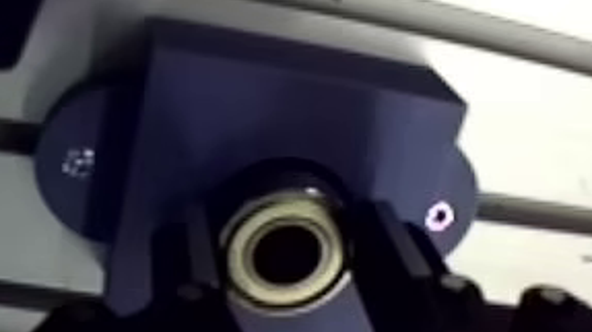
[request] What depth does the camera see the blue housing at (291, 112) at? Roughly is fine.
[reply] Roughly 18 cm.
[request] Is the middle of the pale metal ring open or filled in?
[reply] The middle of the ring looks open, with a dark hole in it.
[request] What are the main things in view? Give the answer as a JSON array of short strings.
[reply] ["dark blue block with rounded ends", "pale metal ring", "black gripper fingers", "pale surface with dark grooves"]
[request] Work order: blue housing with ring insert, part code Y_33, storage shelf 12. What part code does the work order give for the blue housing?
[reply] Y_33
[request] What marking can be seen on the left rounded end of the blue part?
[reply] A patch of small whitish specks
